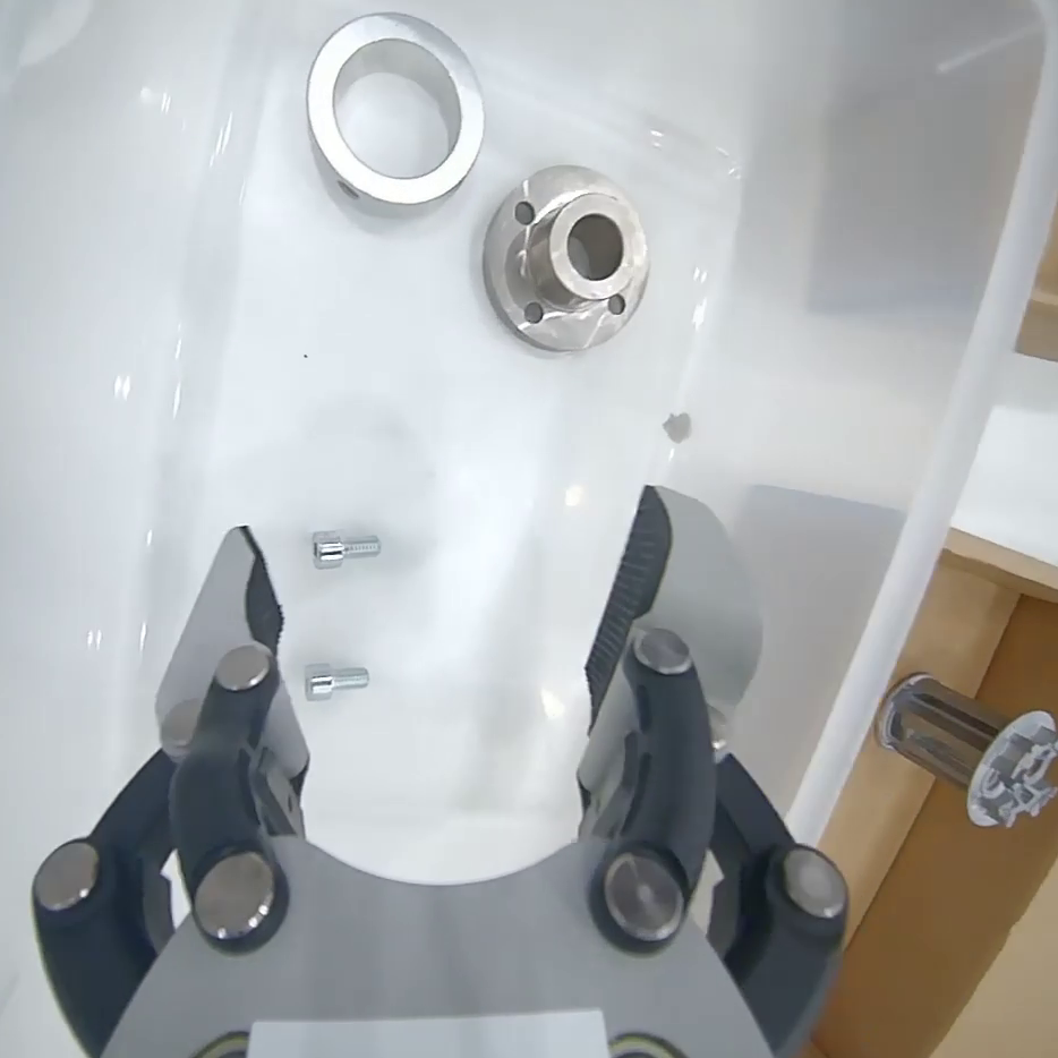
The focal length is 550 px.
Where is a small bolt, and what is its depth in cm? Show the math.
Pixel: (331, 549)
Edge pixels: (313, 549), (381, 549)
Size in the image = 381 - 313 = 68 px
Physical size ≈ 2.3 cm
Depth = focal length * physical size / size in the image = 550 * 2.3 / 68 = 18.6 cm
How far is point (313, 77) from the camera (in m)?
0.15
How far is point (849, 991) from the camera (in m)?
0.29
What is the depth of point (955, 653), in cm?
27.8
